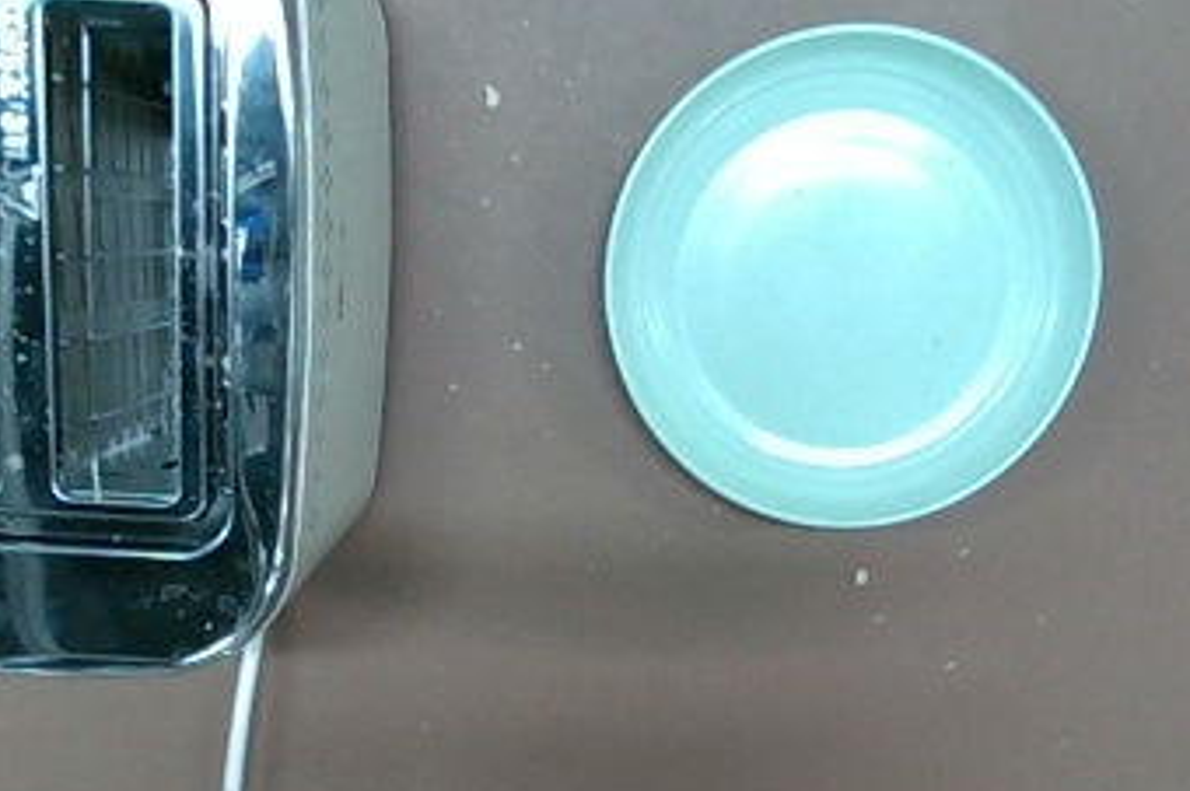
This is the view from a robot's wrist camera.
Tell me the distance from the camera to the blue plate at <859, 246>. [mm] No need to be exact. About 553 millimetres.
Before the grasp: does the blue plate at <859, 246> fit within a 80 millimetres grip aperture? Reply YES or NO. NO.
